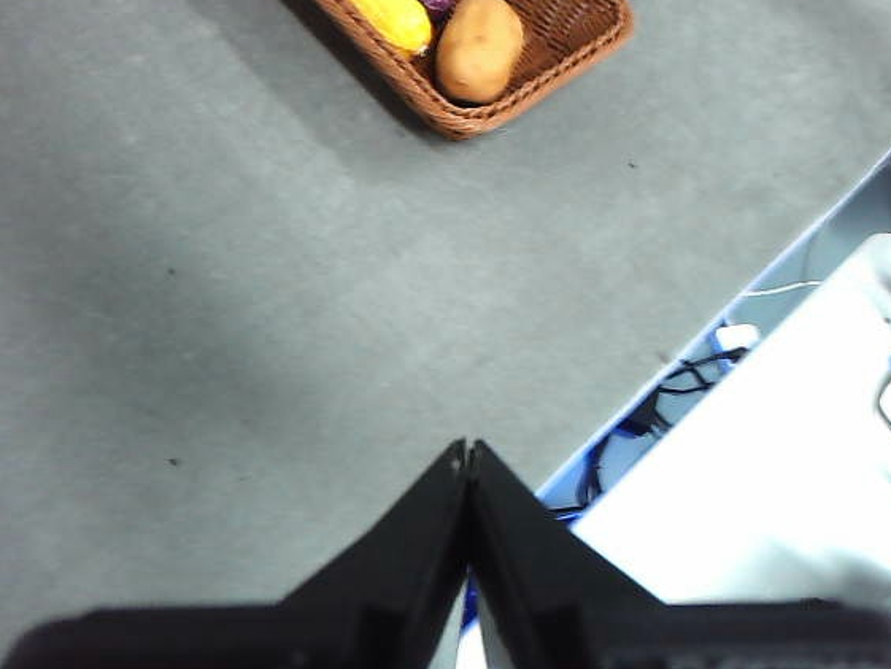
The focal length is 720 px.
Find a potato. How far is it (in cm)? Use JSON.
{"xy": [482, 38], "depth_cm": 51.7}
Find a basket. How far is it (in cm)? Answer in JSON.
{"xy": [574, 15], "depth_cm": 55.6}
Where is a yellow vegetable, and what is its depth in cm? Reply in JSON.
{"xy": [394, 11], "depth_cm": 51.9}
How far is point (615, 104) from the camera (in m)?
0.578
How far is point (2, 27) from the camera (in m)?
0.503
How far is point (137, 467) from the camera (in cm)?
40.2
